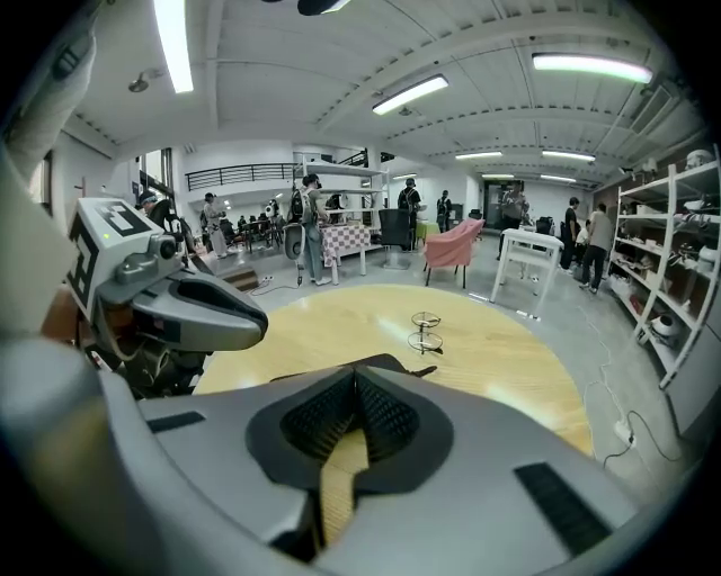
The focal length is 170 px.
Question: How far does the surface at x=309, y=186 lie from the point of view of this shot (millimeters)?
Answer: roughly 2108 mm

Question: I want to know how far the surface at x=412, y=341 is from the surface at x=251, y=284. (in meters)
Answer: roughly 2.838 m

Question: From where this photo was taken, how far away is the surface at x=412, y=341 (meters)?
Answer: roughly 0.272 m

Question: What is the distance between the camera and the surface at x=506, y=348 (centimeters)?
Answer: roughly 22.3 cm

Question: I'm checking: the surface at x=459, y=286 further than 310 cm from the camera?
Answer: no

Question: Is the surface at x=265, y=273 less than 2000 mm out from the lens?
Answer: no

